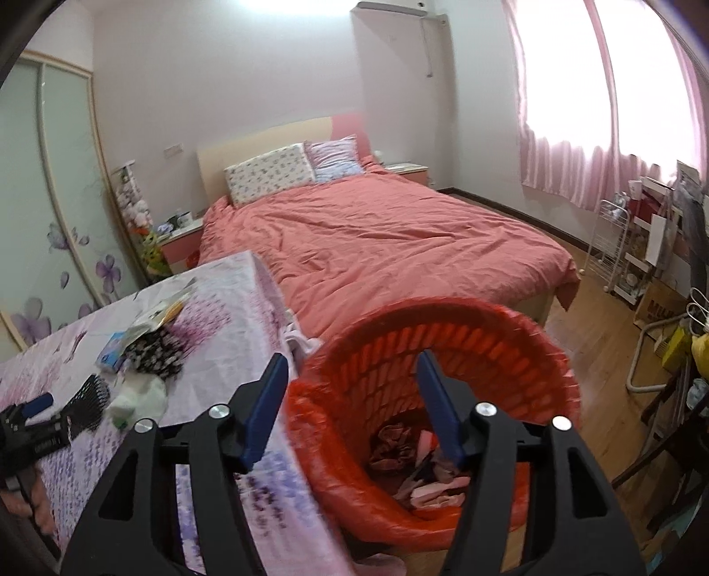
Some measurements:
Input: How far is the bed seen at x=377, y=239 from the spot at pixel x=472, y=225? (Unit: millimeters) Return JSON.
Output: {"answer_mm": 417}
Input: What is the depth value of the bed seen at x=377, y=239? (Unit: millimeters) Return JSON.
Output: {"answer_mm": 1081}
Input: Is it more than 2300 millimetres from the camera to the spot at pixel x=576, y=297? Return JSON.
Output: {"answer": false}
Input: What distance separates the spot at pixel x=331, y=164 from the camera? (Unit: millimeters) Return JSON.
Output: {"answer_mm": 2027}
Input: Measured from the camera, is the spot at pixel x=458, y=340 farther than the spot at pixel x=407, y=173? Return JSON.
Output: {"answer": false}
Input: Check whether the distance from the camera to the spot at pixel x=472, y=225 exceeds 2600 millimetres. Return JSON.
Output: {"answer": false}
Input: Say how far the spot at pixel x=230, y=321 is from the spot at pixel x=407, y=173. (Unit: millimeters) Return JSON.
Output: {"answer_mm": 2248}
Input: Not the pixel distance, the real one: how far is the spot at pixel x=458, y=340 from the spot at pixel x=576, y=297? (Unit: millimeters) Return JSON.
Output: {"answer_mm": 1502}
